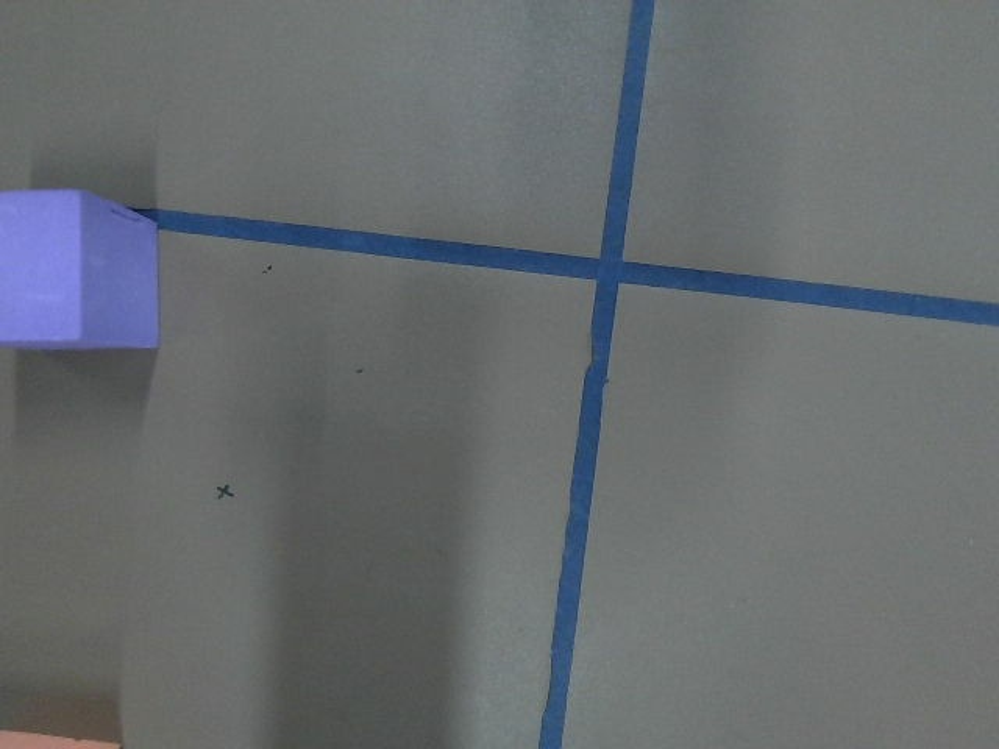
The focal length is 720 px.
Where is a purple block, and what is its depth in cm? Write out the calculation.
Location: (78, 253)
Opposite edges: (79, 191), (79, 347)
Apparent span = 347 − 191 = 156 px
Real span ≈ 6.1 cm
Depth = focal length × real span ÷ apparent span = 720 × 6.1 ÷ 156 = 28.2 cm
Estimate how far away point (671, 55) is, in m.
0.334
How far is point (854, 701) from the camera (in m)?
0.327
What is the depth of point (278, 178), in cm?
34.0
